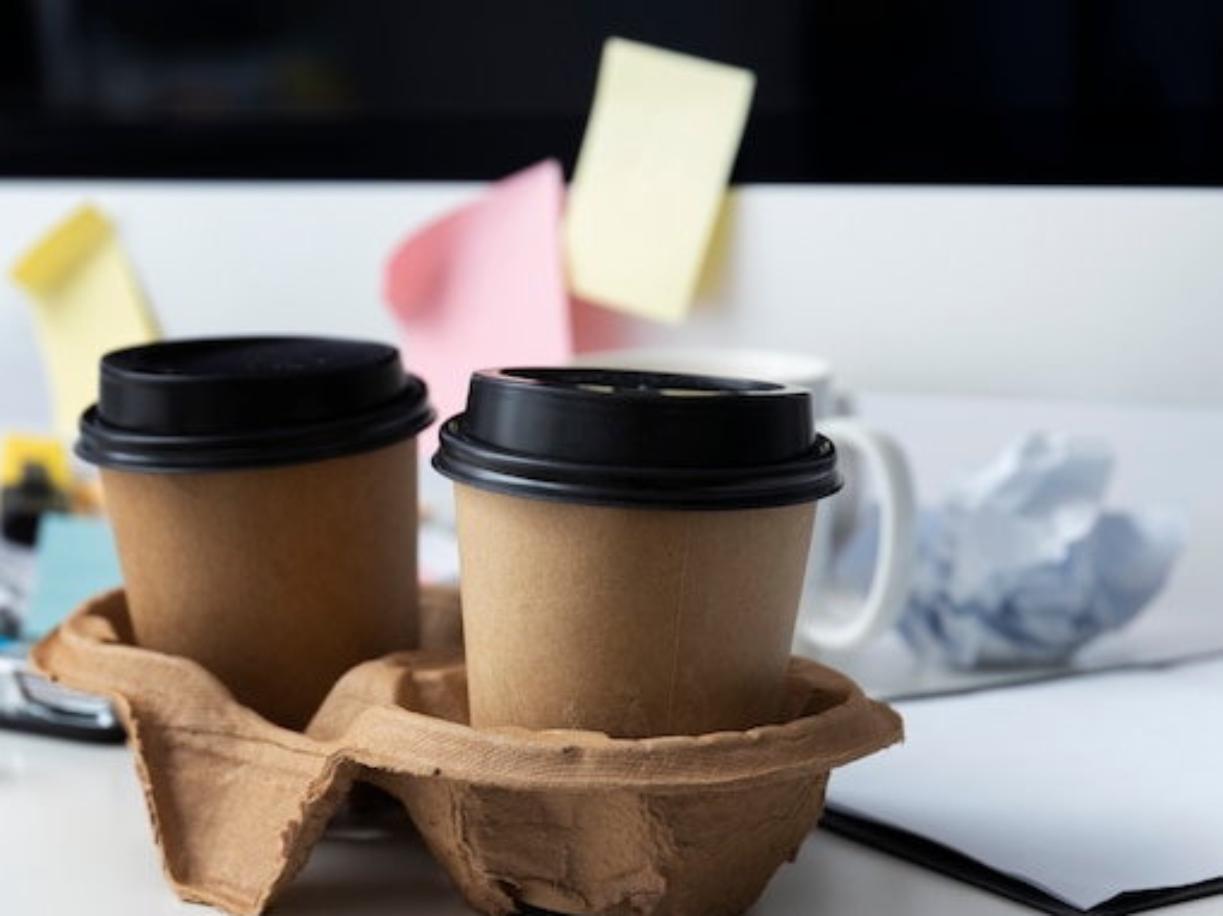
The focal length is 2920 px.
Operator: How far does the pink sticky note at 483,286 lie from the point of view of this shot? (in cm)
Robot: approximately 95.2cm
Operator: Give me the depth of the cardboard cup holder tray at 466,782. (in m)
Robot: approximately 0.597m
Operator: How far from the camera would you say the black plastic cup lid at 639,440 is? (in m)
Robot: approximately 0.579m
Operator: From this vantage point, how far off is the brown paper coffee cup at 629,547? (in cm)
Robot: approximately 58.3cm
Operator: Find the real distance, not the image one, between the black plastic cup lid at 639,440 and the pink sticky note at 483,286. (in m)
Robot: approximately 0.379m
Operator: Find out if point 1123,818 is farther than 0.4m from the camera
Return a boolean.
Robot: true
